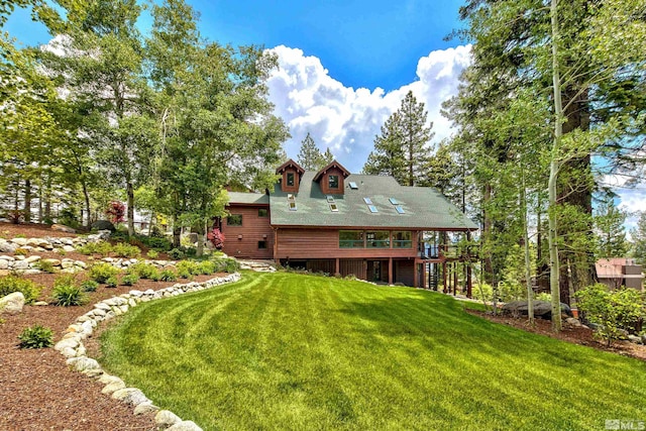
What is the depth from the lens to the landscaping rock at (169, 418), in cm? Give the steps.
Edges: (154, 419), (181, 419)
Physical span parallel to the image plane: about 24.1 cm
Apparent span = 181 - 154 = 27 px
Focal length: about 260 px
Distance from the camera = focal length * physical span / apparent span = 260 * 24.1 / 27 = 232.1 cm
